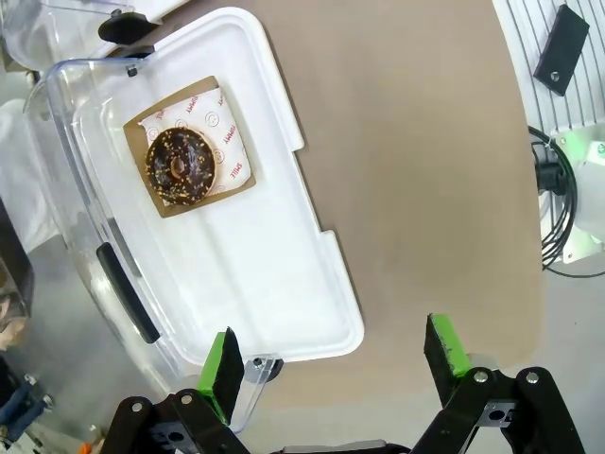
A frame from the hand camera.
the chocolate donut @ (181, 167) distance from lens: 0.380 m
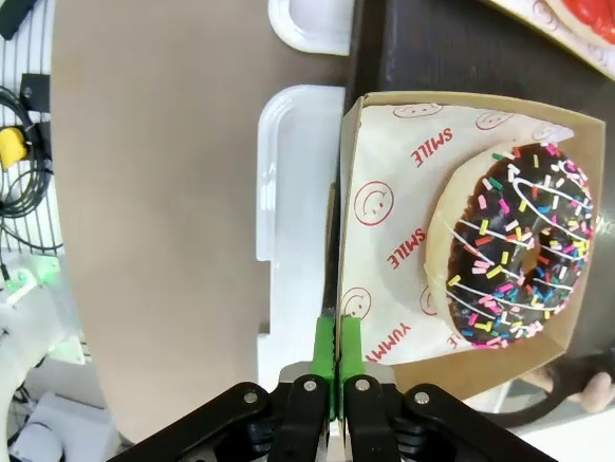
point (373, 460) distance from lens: 0.072 m
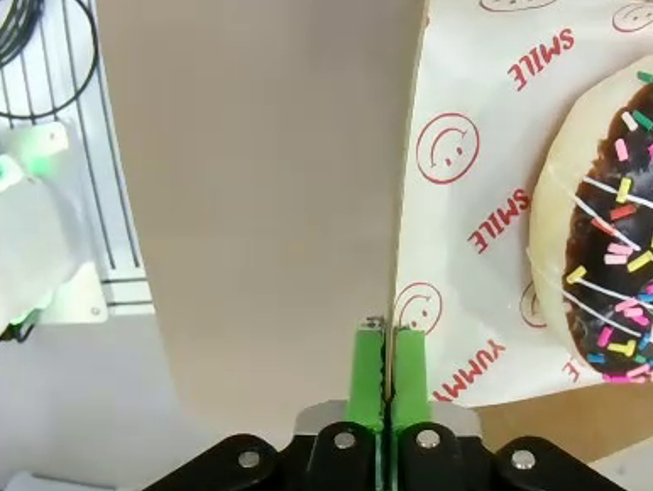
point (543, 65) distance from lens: 0.142 m
